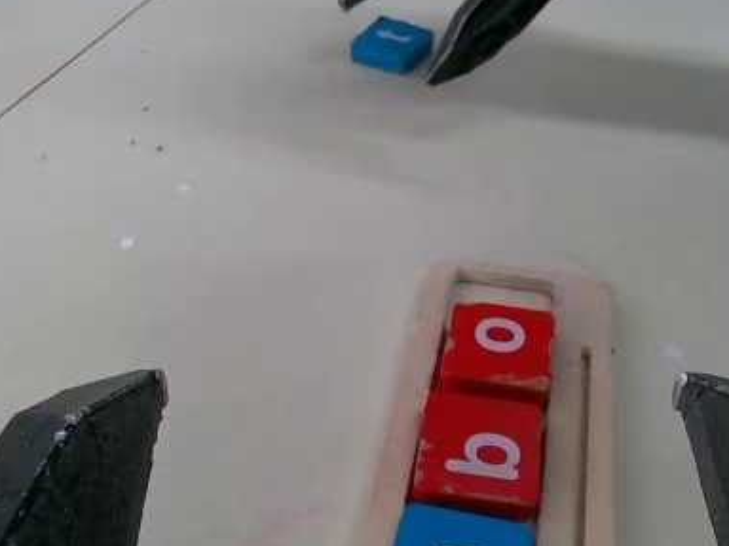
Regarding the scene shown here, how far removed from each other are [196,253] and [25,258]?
0.198ft

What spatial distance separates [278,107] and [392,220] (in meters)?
0.093

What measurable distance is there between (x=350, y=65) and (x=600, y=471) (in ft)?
0.790

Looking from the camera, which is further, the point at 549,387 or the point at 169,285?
the point at 169,285

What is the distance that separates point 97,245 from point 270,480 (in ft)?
0.392

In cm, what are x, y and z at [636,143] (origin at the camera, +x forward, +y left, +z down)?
(32.2, -11.4, -5.4)

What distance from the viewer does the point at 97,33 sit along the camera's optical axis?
0.391 meters

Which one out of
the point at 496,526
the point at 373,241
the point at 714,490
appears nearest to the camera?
the point at 714,490

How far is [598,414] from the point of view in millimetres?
209

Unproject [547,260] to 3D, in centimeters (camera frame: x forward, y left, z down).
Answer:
(26.7, -6.4, -0.4)

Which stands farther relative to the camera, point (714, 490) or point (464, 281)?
point (464, 281)

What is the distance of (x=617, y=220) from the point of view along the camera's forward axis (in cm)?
28.4

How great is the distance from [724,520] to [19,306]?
224 millimetres

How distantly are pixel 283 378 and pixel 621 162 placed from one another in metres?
0.173

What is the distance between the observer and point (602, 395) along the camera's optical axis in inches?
8.44

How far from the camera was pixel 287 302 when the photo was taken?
0.250m

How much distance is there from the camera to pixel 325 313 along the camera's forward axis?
24.7 cm

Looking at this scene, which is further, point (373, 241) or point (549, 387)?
point (373, 241)

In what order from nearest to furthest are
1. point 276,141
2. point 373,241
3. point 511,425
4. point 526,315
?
point 511,425
point 526,315
point 373,241
point 276,141

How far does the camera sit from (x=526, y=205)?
28.9 centimetres

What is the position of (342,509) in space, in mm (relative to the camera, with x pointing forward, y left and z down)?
(193, 6, 63)

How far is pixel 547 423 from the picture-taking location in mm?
207

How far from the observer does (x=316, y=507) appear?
193 mm
